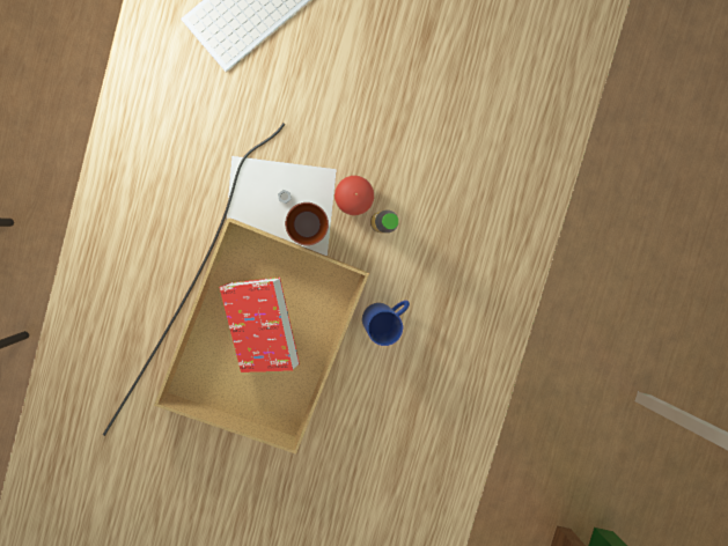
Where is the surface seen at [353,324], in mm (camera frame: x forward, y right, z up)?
(1115, -23, -113)

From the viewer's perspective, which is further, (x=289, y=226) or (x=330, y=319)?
(x=330, y=319)

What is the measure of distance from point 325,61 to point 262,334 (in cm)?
57.8

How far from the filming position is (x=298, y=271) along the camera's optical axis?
42.86 inches

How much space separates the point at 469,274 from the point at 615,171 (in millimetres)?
1101

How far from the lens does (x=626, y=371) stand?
196.6cm

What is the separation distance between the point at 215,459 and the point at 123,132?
71.4cm

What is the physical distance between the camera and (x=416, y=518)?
1168 millimetres

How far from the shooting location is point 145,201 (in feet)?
3.436

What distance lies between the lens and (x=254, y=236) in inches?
42.24

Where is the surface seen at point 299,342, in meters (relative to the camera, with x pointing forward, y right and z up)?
(1.102, -0.140, -0.152)

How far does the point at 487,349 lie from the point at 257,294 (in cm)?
53.1

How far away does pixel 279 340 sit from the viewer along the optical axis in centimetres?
99.8

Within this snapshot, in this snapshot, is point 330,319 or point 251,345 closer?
point 251,345

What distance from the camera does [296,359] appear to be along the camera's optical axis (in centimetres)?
102.4

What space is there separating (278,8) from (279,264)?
518mm

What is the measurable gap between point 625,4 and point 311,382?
3.541 ft

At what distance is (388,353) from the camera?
1.128 m

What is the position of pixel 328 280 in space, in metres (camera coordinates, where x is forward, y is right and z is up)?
(1.097, -0.077, -0.016)

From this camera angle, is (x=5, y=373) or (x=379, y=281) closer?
(x=379, y=281)

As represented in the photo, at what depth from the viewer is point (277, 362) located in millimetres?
1013
